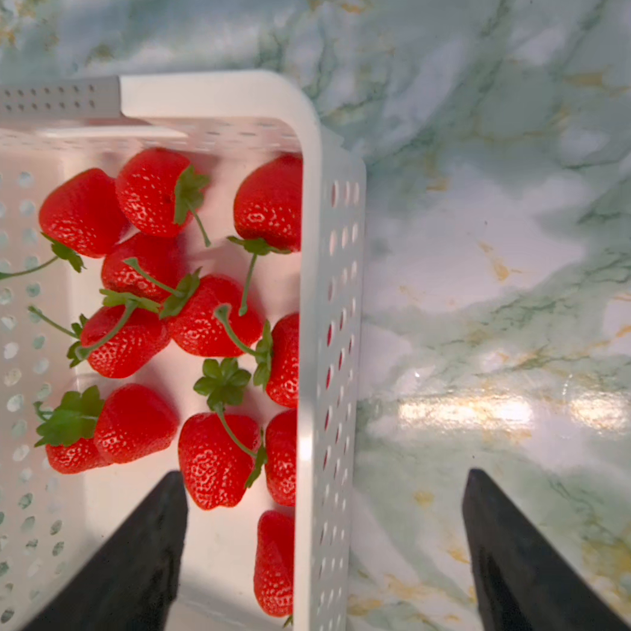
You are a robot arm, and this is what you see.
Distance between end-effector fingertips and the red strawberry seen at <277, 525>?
13.6 cm

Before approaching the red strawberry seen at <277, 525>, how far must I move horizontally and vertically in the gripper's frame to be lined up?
left: 2.0 cm; down: 11.7 cm

